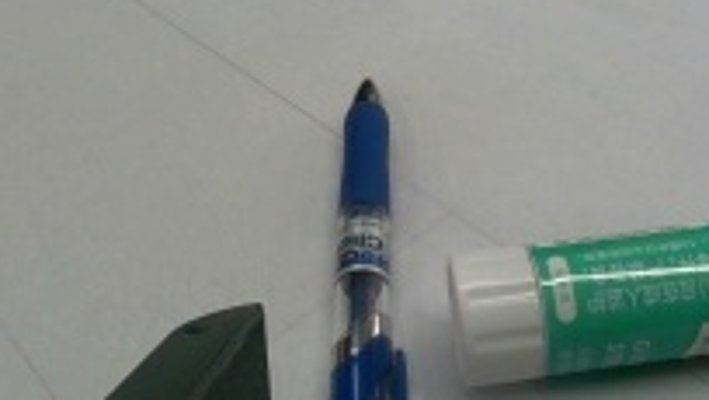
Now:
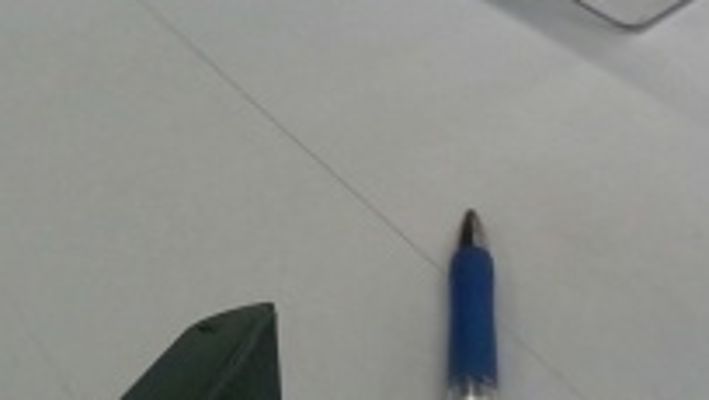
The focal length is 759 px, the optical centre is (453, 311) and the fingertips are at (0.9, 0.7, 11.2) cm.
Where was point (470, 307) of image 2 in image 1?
[362, 147]
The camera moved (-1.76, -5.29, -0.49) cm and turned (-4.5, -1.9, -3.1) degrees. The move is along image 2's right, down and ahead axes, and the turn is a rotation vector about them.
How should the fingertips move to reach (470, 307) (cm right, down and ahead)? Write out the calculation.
Same point in image 1: (362, 147)
Lens distortion: small
Corrected for the turn = (362, 147) rotated by (4.5, 1.9, 3.1) degrees = (397, 80)
Parallax in y = 80 - 307 = -227 px
Pixels from centre = 80 - 311 = -231 px
Depth = (focal length * move down - pixels from centre * move ahead) / parallax = (759 * (-5.29) - (-231) * (-0.49)) / (-227) = (-4015.11 - 113.19) / (-227) = -4128.3 / (-227) = 18.2 cm
Right of the camera = (x - centre x) * depth / focal length = (470 - 453) * 18.2 / 759 = 0.4 cm
Down from the camera = (y - centre y) * depth / focal length = (307 - 311) * 18.2 / 759 = -0.1 cm
Offset = (right, down, depth) - fingertips = (0.4, -0.1, 18.2) - (0.9, 0.7, 11.2) = (-0.5, -0.8, 7.0) cm
If I closed now, would that point be between the fingertips? no
